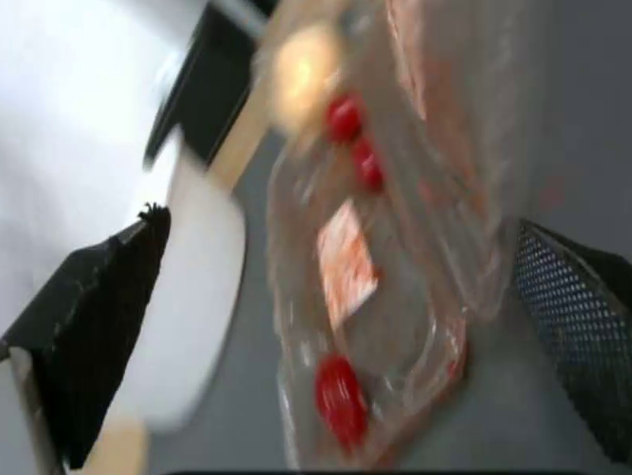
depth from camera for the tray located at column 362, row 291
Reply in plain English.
Seen from the camera, the tray located at column 362, row 291 lies at a depth of 21.0 cm.

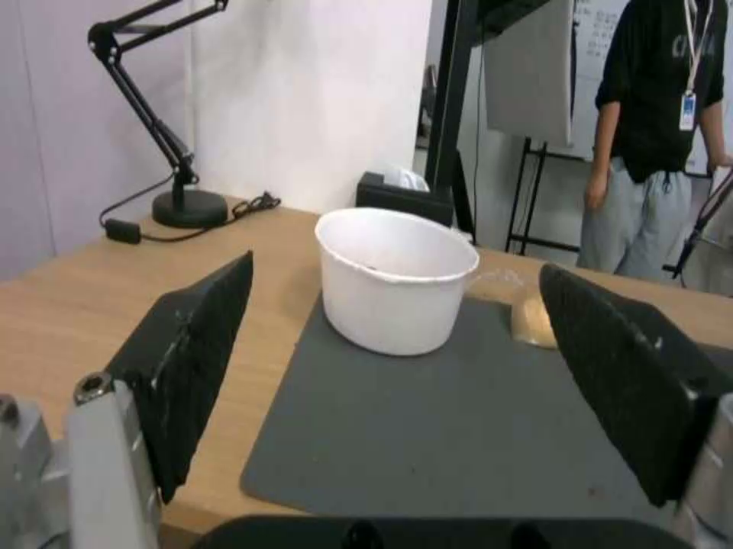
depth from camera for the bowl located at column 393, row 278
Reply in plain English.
Seen from the camera, the bowl located at column 393, row 278 lies at a depth of 41.7 cm.

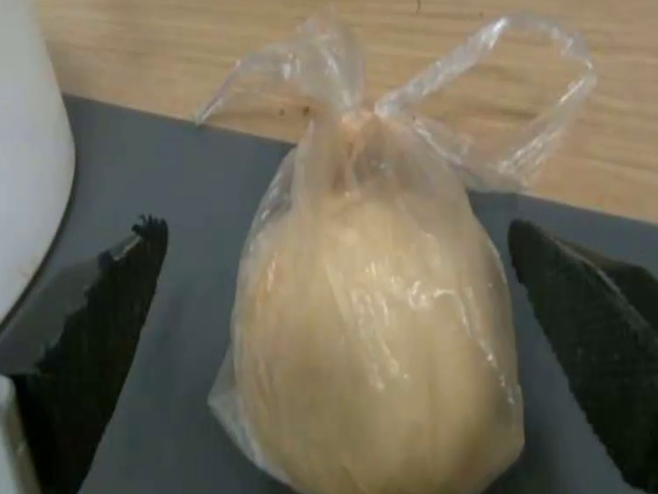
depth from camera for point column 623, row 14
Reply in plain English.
Seen from the camera, point column 623, row 14 lies at a depth of 23.2 cm.

